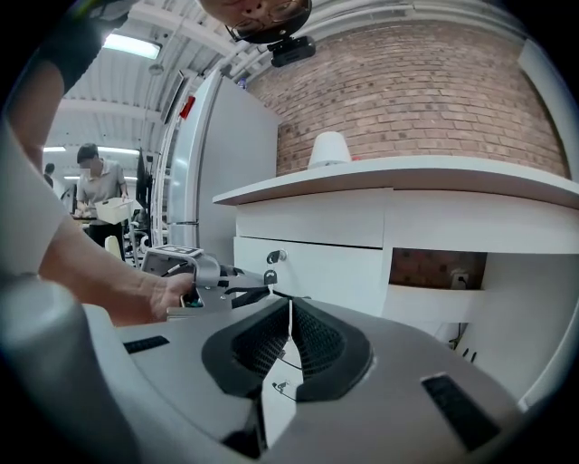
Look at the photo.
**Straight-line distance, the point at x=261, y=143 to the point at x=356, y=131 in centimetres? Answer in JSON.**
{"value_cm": 55.4}

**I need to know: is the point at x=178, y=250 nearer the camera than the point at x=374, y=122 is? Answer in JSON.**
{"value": true}

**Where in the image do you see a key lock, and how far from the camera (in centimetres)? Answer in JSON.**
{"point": [282, 255], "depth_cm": 24.5}

